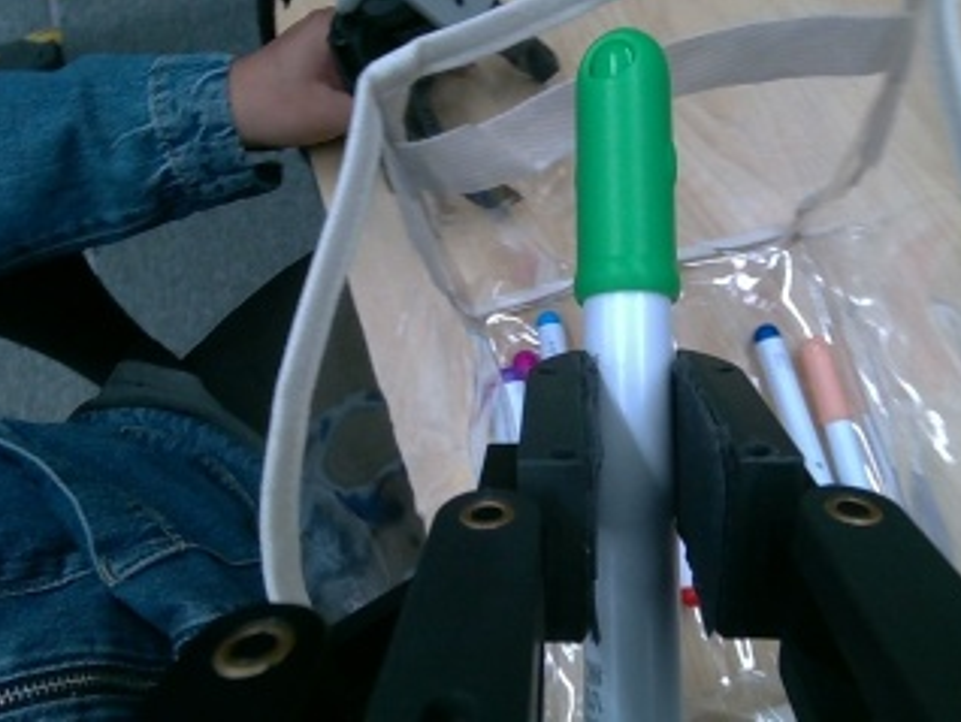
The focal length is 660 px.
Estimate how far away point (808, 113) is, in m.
0.402
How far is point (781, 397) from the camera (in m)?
0.342
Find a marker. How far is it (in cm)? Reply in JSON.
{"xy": [772, 348], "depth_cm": 34.7}
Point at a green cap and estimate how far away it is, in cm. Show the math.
Pixel: (624, 167)
Opposite edges: (578, 164), (675, 164)
Apparent size = 675 - 578 = 97 px
True size ≈ 1.8 cm
Depth = focal length · true size / apparent size = 660 · 1.8 / 97 = 12.2 cm
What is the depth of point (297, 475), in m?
0.158
